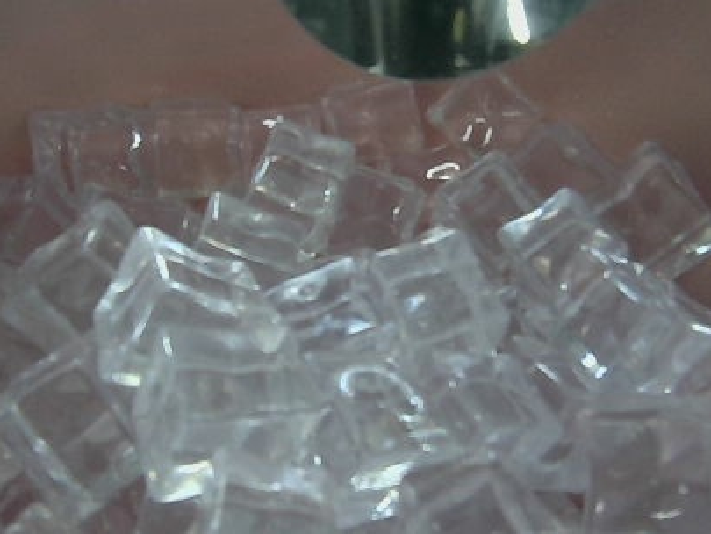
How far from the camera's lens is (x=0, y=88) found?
208mm

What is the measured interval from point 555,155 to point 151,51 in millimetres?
113

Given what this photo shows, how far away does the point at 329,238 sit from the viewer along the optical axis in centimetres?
18.6

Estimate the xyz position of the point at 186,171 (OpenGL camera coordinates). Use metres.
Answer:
(-0.045, 0.026, -0.218)

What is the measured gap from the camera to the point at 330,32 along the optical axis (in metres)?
0.159

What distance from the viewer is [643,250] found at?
211 mm

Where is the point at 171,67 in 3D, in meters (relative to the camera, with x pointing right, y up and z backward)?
(-0.051, 0.055, -0.226)

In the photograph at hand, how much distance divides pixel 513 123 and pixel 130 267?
0.401ft

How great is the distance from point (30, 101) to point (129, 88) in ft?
0.085

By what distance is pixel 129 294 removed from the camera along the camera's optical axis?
0.499 feet

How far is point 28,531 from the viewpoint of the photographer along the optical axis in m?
0.125

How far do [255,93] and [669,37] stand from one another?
0.369 feet

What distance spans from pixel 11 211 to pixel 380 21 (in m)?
0.107

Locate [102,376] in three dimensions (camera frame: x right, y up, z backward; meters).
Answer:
(-0.046, -0.020, -0.146)

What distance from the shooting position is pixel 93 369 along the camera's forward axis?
5.79 inches

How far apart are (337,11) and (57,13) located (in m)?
0.092

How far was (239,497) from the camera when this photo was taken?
124 mm

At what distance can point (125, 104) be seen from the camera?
0.727 feet
